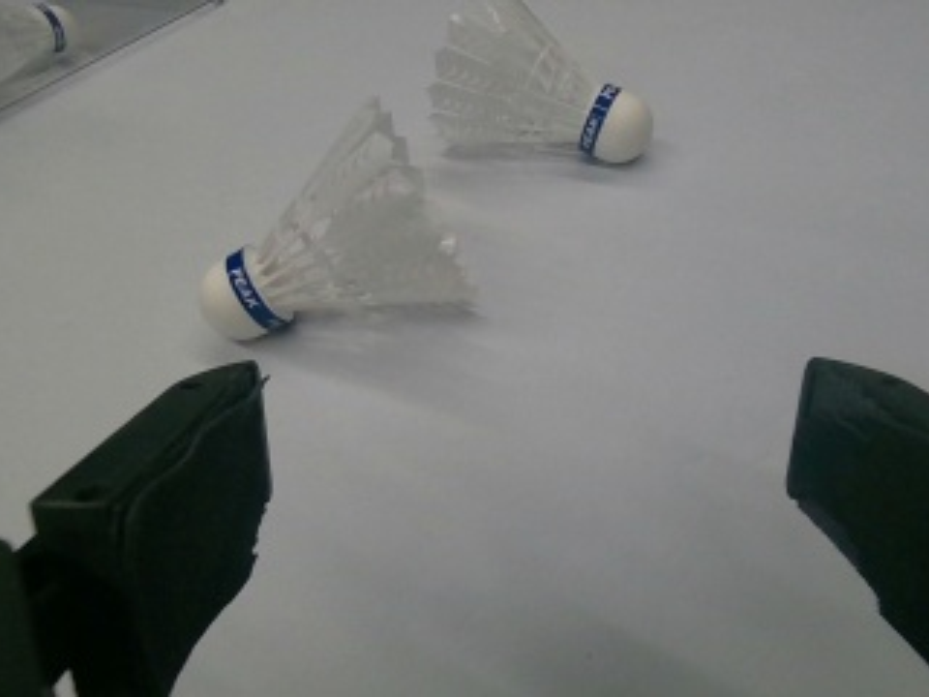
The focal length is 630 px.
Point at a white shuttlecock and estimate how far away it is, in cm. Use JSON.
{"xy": [512, 94], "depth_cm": 22.9}
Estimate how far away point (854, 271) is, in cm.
19.1
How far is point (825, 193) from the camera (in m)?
0.22
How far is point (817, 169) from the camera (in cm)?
23.0
